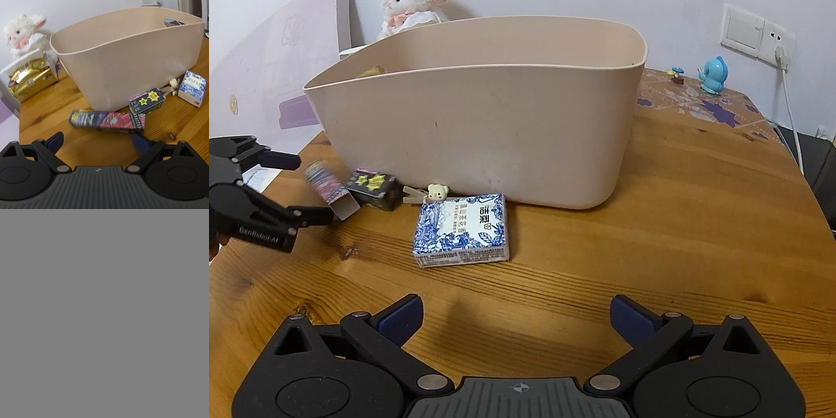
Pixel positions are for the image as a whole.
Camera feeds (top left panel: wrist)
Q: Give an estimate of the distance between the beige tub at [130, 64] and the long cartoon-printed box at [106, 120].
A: 7.8 cm or so.
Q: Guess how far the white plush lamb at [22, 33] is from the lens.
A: Depth: 25.5 cm.
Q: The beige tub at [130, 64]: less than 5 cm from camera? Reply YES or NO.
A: NO
